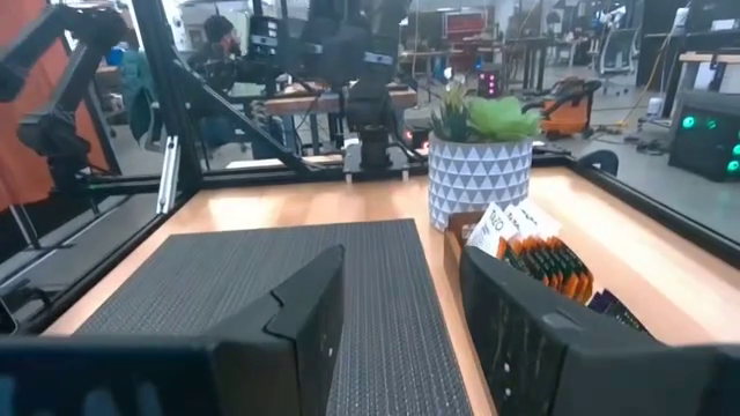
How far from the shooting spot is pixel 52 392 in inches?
1.44

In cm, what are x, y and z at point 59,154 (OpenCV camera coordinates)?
(-57.8, -10.2, 69.9)

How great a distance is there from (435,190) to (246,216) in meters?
0.30

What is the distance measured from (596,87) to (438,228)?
3785 millimetres

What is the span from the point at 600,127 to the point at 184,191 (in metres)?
3.95

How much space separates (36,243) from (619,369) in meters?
3.24

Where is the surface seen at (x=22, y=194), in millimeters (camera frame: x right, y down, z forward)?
(-2151, -86, 2326)

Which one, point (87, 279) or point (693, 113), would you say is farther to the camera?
point (693, 113)

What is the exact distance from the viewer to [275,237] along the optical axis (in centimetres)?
52.8

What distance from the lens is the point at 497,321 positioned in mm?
87

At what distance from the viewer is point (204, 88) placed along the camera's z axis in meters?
0.70

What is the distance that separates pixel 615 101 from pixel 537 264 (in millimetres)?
4515

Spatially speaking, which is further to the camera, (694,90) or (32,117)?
(694,90)

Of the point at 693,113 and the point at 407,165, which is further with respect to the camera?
the point at 693,113

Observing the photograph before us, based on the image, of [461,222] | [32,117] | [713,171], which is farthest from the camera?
[713,171]

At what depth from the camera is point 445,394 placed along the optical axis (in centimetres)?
27.1

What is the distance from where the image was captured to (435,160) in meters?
0.47

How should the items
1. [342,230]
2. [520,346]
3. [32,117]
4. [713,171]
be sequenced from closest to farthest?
1. [520,346]
2. [342,230]
3. [32,117]
4. [713,171]

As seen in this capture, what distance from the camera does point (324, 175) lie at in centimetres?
72.1

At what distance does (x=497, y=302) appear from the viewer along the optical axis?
0.09 m

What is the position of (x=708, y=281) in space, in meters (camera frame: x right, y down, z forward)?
(0.339, 0.073, 0.372)

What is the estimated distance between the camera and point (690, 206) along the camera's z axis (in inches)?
87.51

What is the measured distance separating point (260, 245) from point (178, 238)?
135 millimetres
